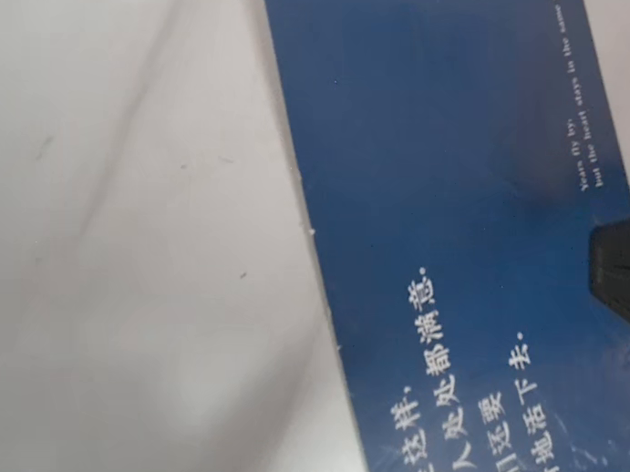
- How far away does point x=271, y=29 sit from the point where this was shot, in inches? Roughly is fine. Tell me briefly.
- That's 5 inches.
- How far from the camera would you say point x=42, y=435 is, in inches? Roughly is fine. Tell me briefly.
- 5 inches or so.
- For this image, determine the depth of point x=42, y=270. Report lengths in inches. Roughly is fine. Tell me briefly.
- Roughly 5 inches from the viewpoint.
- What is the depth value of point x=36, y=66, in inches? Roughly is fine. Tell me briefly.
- I'd say 5 inches.
